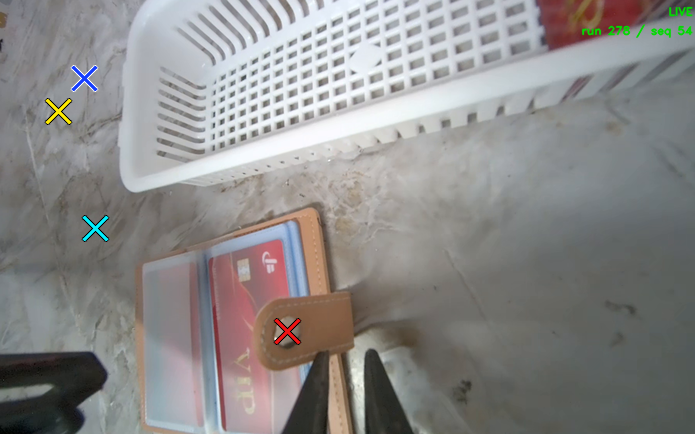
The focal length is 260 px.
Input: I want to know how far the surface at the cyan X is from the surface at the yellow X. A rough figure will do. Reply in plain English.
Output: Roughly 7 in.
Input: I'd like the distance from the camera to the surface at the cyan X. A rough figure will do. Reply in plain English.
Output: I'd say 9 in.
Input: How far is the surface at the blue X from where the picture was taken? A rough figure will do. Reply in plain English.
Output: Depth: 11 in.
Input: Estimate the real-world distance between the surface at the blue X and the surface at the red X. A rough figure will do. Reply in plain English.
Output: The distance is about 14 in.
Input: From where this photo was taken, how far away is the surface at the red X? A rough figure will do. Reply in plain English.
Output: About 3 in.
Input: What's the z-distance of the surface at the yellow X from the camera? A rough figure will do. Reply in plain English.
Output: About 12 in from the camera.
